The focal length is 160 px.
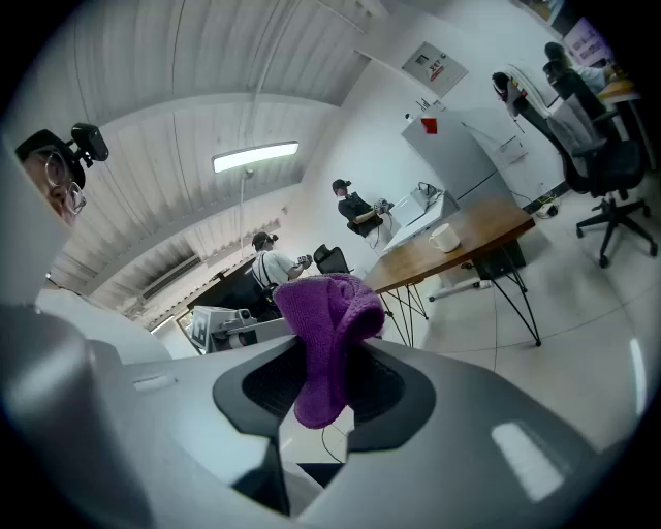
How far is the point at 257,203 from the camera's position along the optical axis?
326.0 cm

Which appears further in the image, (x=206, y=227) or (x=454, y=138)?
(x=206, y=227)

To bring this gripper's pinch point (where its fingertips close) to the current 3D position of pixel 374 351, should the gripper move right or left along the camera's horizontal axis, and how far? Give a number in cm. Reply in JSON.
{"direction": "right", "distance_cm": 3.2}

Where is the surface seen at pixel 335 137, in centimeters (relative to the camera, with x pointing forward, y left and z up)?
(229.6, -9.0, 218.1)

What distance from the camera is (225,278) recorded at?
2003mm

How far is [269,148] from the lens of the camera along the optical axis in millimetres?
1615

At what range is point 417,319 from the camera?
1.453 meters

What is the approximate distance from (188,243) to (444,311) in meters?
4.192

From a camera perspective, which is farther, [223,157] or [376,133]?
[376,133]

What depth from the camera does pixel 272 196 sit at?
11.273 feet

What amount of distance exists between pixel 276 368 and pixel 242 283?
2394 mm

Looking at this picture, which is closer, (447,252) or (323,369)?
(323,369)

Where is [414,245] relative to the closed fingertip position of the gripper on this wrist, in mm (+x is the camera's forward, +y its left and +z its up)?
(909, -605, 174)

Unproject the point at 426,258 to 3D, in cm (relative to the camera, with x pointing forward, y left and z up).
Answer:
(71.7, -48.8, 1.8)

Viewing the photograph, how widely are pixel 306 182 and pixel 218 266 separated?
125.57 inches

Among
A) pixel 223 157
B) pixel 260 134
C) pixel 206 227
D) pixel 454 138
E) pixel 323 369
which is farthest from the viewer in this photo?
pixel 206 227

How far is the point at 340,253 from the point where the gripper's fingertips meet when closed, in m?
1.849

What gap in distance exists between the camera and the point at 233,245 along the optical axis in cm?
391.6

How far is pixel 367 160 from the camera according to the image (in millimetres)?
2226

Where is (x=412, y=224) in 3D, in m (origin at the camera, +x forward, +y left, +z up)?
(1.505, -0.871, 0.399)

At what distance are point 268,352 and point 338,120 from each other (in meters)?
3.158

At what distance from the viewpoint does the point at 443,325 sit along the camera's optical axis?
1.141m

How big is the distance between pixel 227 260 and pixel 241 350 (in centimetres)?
479.0

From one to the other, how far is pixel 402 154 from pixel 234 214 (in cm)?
332.3

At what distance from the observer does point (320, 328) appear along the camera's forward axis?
0.086m

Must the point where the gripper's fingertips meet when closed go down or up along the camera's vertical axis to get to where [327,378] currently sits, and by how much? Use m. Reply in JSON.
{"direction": "down", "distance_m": 0.019}

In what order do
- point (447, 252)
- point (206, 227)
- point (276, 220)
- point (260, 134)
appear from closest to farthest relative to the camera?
1. point (447, 252)
2. point (260, 134)
3. point (206, 227)
4. point (276, 220)
